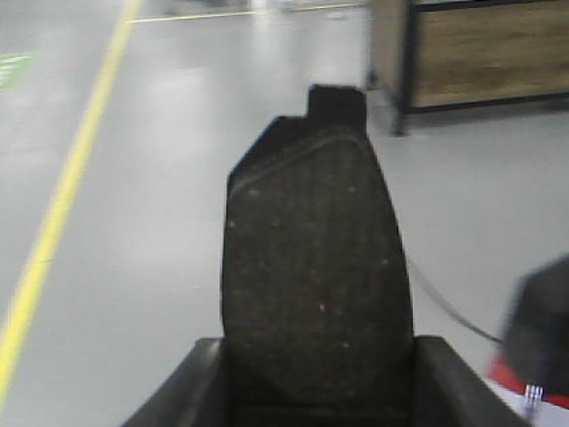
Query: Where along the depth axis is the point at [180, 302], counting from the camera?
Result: Roughly 191cm from the viewpoint.
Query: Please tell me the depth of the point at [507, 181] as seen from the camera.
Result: Close to 244cm.
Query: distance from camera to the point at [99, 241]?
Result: I'd say 223cm.
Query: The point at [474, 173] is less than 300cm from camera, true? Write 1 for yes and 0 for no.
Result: 1
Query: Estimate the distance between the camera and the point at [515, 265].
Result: Estimated at 197cm.
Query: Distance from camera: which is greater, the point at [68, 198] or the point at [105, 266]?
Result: The point at [68, 198] sits farther back.
